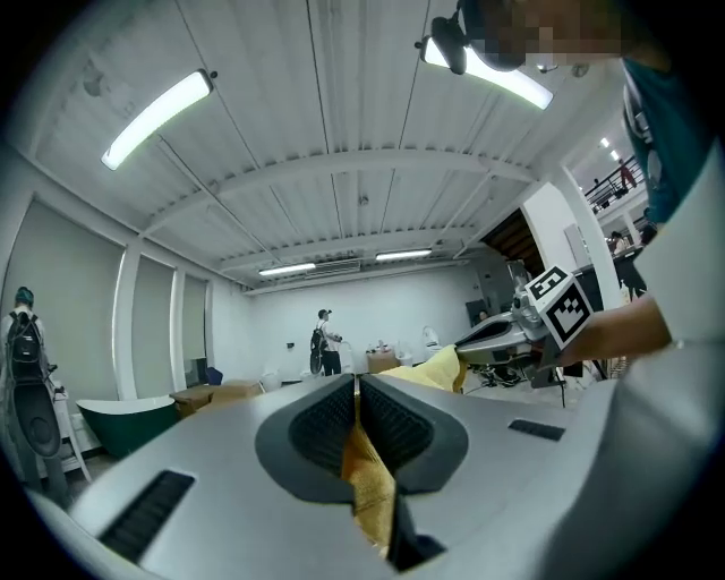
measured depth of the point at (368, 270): 4.62 meters
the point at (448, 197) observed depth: 2.39 meters
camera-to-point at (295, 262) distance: 3.88 meters
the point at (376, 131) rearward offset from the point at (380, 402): 1.21 meters
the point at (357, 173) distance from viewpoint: 1.82 meters
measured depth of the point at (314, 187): 1.92 meters
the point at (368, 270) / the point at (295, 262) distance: 1.93 meters
